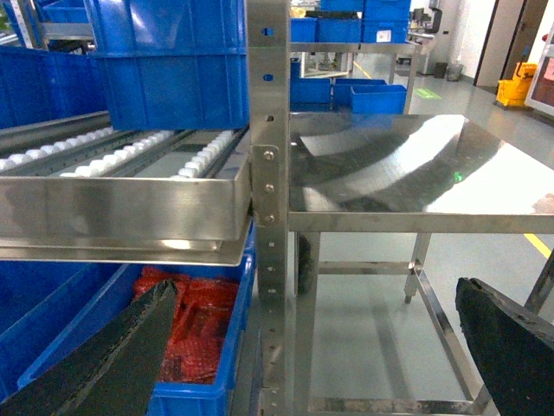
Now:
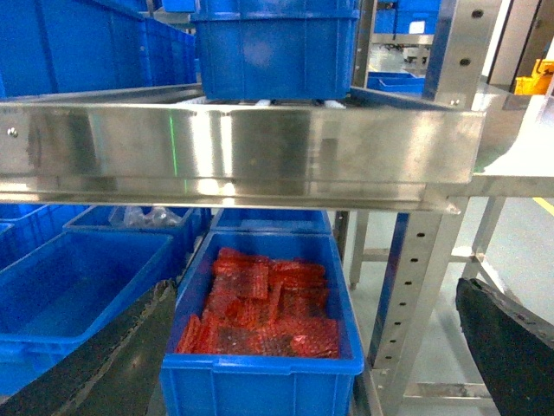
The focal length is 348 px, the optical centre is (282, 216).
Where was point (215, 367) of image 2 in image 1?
hidden
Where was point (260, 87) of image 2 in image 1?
[162, 120]
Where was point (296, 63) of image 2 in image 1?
[193, 97]
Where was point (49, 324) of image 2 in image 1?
out of view
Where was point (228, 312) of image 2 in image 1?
hidden
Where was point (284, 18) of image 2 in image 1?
[176, 56]
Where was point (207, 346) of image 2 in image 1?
hidden
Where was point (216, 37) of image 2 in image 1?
[116, 73]
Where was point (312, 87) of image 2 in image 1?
[210, 118]
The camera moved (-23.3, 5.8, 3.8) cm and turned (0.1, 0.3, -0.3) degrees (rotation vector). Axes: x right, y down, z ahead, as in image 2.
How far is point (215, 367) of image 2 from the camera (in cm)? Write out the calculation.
Match in image 1: hidden, so can't triangulate
Estimated depth ≈ 54.0 cm
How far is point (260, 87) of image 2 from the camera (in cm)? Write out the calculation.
Match in image 1: (162, 120)
Lens distortion: small
Without the rotation = (162, 120) rotated by (-0.1, -0.3, 0.3) degrees = (161, 120)
Shift in x = 161 - 260 = -99 px
Pixels from centre = 161 - 282 = -121 px
Depth = (focal length × move right - pixels from centre × move ahead) / shift = (348 × (-23.3) - (-121) × 3.8) / (-99) = (-8108.4 - (-459.8)) / (-99) = -7648.6 / (-99) = 77.3 cm
